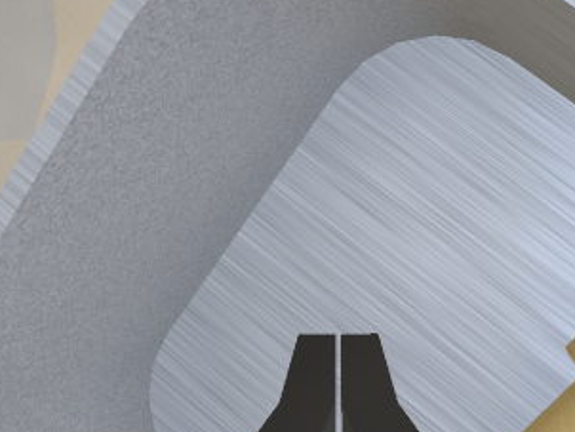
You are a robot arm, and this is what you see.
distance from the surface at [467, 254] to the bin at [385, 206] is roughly 0.020 m
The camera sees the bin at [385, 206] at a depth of 0.158 m.
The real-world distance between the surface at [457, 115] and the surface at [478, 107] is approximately 0.004 m.
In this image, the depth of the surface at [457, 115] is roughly 0.152 m.
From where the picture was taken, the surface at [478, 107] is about 0.151 m away.
